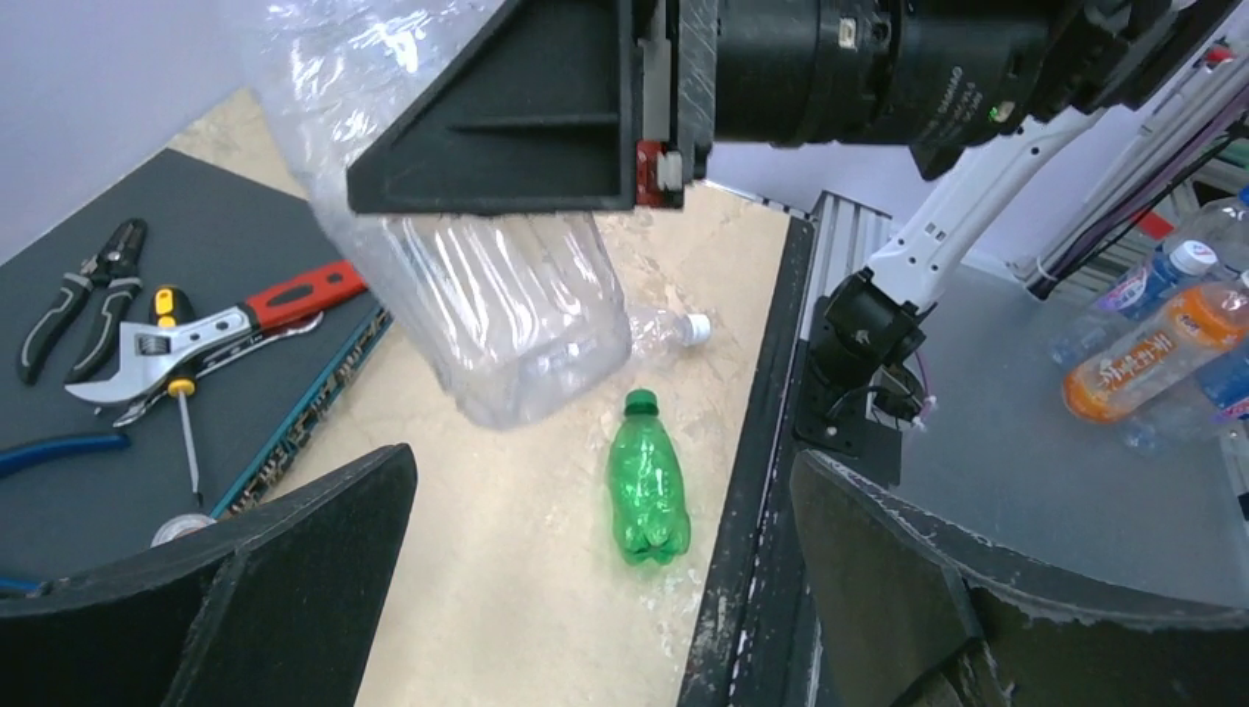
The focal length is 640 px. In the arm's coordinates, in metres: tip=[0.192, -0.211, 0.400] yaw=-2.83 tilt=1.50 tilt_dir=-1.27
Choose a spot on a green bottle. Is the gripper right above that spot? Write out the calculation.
Green bottle: pixel (644, 470)
Where the gripper would land: below the picture
Error right in the picture ≈ 0.075 m
Error up in the picture ≈ 0.180 m
Picture right, in the arm's axes = (cos(yaw), sin(yaw)) = (cos(-2.83), sin(-2.83)) = (-0.952, -0.307)
Picture up, in the arm's axes = (-sin(yaw), cos(yaw)) = (0.307, -0.952)
Move = error right * picture right + error up * picture up = 0.075 * (-0.952, -0.307) + 0.180 * (0.307, -0.952) = (-0.016, -0.194) m
Goal = tip + move = (0.192, -0.211) + (-0.016, -0.194) = (0.176, -0.405) m
Length of the move = sqrt((-0.016)^2 + (-0.194)^2) = 0.195 m
Lined up (within 0.02 m)? 0.195 >= 0.02, so no
